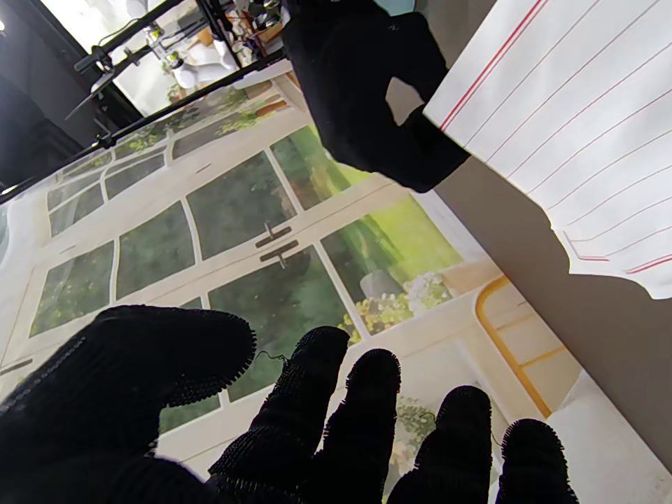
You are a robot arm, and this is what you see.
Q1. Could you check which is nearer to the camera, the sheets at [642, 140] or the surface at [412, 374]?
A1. The sheets at [642, 140]

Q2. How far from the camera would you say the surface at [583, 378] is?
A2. 45.6 centimetres

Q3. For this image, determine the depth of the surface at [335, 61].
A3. 23.3 centimetres

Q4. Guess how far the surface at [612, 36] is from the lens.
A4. 20.0 centimetres

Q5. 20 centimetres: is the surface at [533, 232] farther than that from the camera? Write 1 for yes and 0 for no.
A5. 1

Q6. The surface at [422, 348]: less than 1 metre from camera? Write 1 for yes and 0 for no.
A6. 1

